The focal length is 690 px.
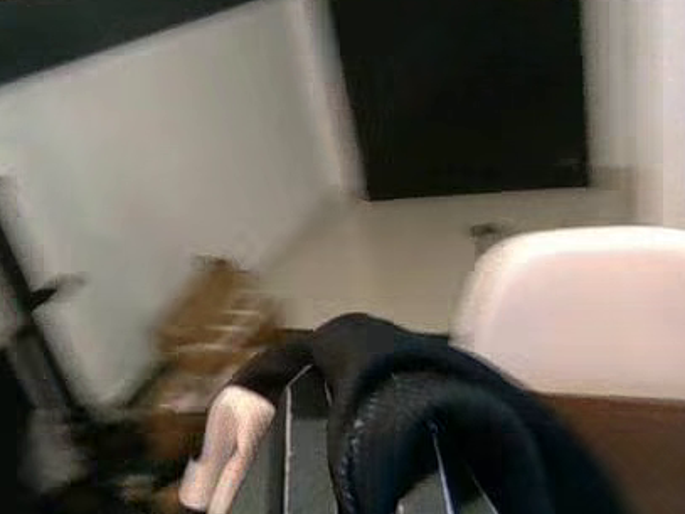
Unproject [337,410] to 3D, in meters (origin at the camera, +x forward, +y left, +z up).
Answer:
(0.084, 0.001, -0.019)

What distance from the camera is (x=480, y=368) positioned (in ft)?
0.32

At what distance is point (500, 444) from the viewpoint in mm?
86

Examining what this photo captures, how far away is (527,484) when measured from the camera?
86 millimetres

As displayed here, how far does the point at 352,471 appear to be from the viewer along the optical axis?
0.08 metres

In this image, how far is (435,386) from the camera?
0.09m

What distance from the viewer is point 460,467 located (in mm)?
82

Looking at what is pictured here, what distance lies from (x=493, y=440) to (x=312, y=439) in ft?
0.07

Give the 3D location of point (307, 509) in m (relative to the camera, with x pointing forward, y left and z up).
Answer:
(0.073, 0.004, -0.028)

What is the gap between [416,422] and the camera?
82mm

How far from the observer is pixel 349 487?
75 millimetres

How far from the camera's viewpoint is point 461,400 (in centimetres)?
8.7

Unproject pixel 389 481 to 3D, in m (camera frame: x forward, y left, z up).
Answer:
(0.076, -0.005, -0.025)
